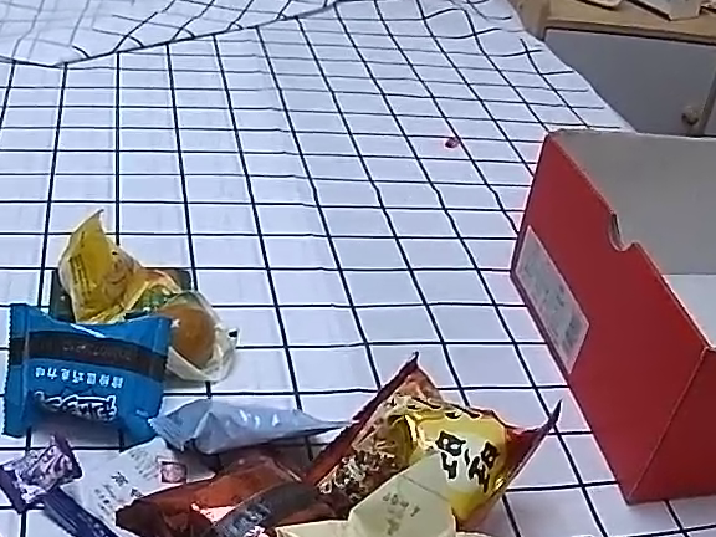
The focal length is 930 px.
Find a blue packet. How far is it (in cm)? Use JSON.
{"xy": [83, 378], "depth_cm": 44.6}
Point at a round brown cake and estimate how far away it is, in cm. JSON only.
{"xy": [197, 332], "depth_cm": 49.9}
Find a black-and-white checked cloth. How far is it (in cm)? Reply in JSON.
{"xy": [225, 144], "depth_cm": 71.2}
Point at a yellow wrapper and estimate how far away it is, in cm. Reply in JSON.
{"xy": [105, 274], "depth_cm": 50.1}
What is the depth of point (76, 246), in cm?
50.4
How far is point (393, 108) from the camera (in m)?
0.796
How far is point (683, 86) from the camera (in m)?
1.072
